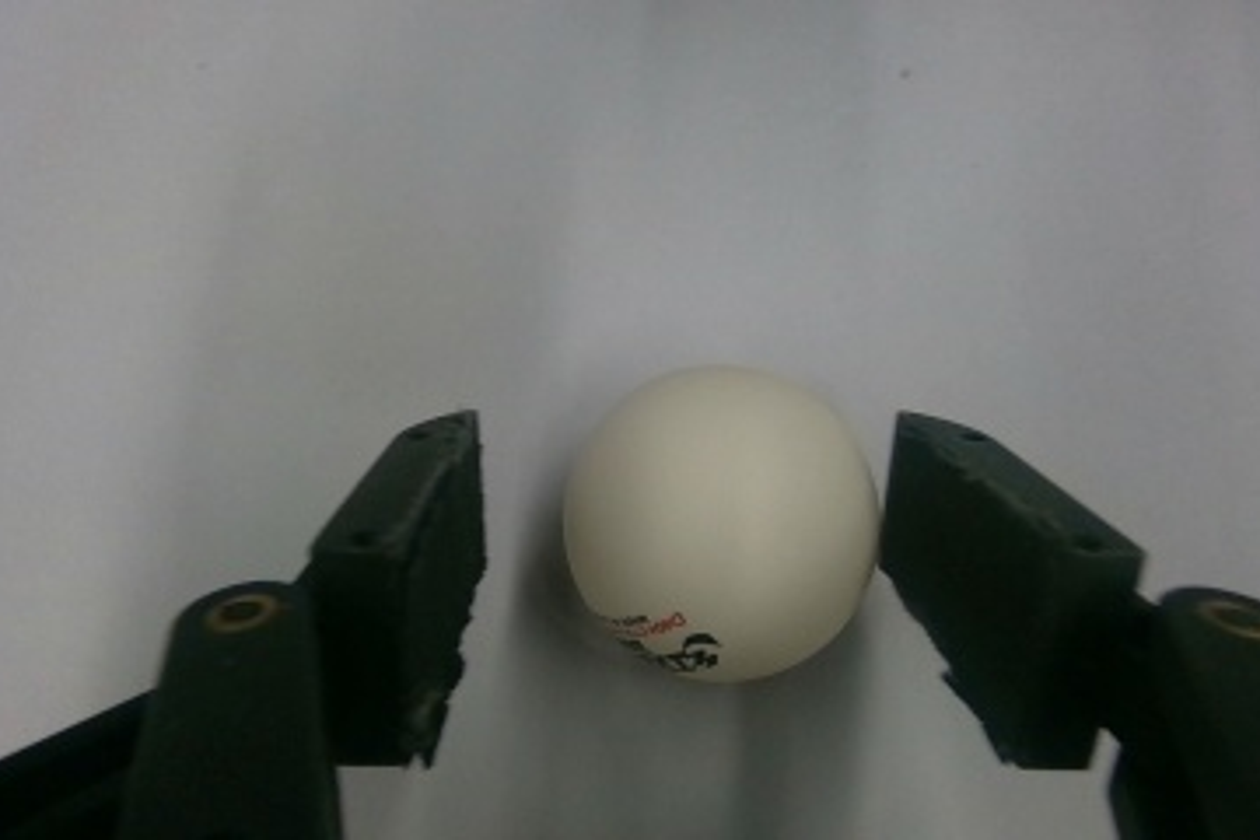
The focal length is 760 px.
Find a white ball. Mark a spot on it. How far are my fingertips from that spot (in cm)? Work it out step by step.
Where the fingertips would meet: pixel (684, 470), depth ≈ 11.4 cm
White ball: pixel (719, 498), depth ≈ 7.4 cm
Forward = object depth - fingertip depth = 7.4 - 11.4 = -4.0 cm
Right of the fingertips ≈ 0.0 cm
Down from the fingertips ≈ 0.0 cm
Distance = sqrt(forward^2 + right^2 + down^2) = sqrt((-4.0)^2 + 0.0^2 + 0.0^2) = 4.0 cm
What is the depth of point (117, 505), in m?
0.13
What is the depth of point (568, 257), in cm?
13.5
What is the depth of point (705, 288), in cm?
13.2
